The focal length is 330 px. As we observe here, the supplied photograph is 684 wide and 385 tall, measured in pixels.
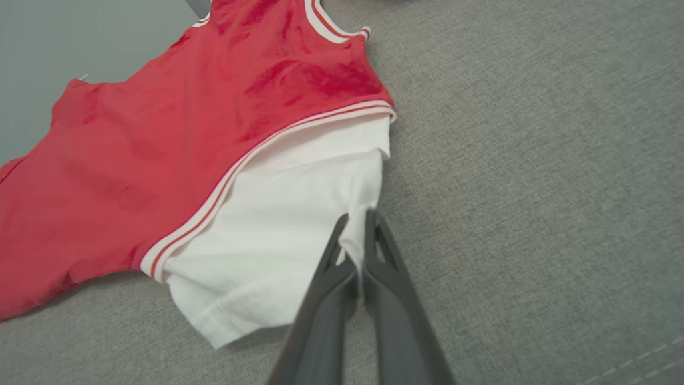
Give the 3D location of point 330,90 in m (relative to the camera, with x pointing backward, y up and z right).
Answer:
(-0.202, 0.062, -0.007)

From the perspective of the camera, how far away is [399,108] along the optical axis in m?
0.18

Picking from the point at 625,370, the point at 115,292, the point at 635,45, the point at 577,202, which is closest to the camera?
the point at 625,370

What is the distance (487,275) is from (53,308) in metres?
0.27

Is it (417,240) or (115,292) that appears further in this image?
(115,292)

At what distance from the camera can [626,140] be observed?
132mm

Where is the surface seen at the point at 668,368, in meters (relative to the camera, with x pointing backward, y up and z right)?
(-0.103, -0.059, 0.110)

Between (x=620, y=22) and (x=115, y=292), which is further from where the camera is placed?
(x=115, y=292)

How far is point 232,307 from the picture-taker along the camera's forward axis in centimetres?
14.3

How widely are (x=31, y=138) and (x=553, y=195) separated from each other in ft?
3.37

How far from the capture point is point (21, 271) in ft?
0.76

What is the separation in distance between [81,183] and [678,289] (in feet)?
1.21

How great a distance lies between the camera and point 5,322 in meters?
0.23

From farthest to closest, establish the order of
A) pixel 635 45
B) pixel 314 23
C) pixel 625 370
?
pixel 314 23
pixel 635 45
pixel 625 370

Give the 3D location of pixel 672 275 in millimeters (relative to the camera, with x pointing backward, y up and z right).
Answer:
(-109, -29, 116)

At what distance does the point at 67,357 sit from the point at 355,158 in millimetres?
207

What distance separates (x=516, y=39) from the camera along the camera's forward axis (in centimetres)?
18.1

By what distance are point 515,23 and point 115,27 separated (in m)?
0.75

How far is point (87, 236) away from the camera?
0.737 feet

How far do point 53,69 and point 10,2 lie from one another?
13.3 centimetres

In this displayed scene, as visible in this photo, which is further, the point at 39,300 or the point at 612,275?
the point at 39,300

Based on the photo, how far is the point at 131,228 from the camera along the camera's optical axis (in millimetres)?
210

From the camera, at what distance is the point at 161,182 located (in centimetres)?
22.5
